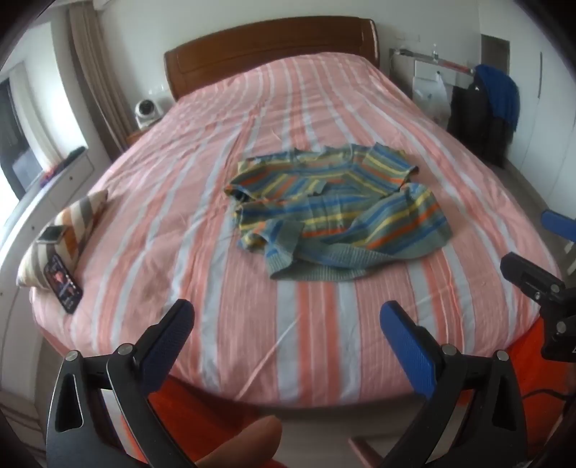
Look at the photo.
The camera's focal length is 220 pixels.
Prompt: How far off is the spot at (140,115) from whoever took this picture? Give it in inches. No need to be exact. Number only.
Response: 60

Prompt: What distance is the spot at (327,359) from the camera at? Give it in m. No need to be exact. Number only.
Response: 0.25

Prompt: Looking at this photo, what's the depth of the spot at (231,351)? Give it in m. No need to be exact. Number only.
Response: 0.27

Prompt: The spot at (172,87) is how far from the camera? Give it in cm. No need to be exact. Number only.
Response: 146

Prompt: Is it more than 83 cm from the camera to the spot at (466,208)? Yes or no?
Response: No.

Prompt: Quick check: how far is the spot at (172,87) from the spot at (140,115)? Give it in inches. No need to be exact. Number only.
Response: 16

